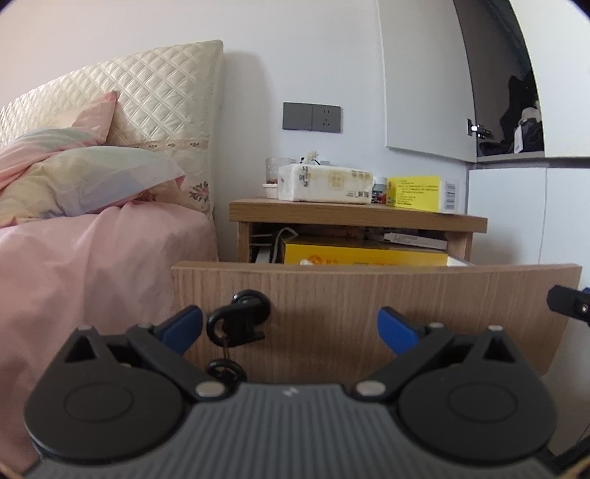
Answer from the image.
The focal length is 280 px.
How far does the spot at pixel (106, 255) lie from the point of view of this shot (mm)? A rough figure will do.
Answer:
230 mm.
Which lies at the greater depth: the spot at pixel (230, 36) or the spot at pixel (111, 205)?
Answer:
The spot at pixel (230, 36).
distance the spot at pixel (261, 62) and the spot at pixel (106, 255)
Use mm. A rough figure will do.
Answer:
738 mm.
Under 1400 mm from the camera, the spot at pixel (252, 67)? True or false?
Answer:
True.
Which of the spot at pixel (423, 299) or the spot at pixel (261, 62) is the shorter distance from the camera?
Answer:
The spot at pixel (423, 299).
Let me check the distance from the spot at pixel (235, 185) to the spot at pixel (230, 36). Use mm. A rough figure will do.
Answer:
503 mm.
